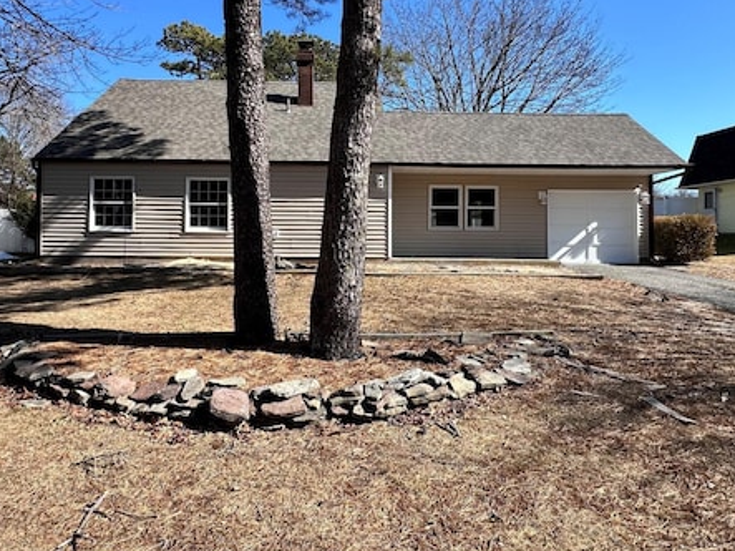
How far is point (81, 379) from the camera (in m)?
4.340
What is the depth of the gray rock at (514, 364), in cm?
475.4
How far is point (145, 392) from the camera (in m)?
4.004
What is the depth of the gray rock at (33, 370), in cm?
457.2
